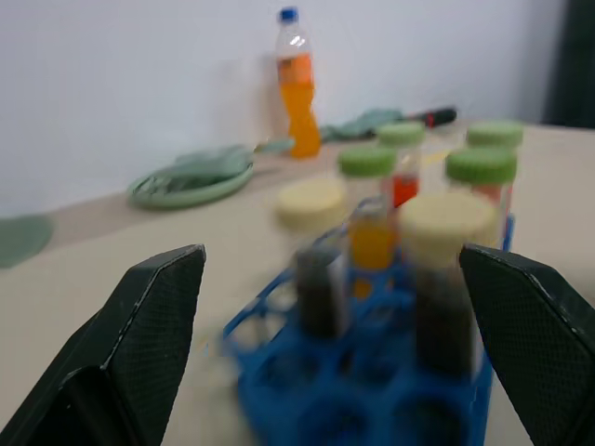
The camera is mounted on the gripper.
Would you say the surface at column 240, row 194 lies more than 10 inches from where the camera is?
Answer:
Yes.
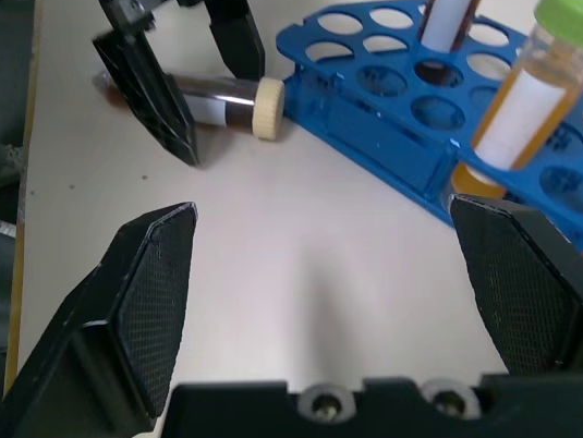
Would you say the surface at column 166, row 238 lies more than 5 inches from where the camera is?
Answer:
No.
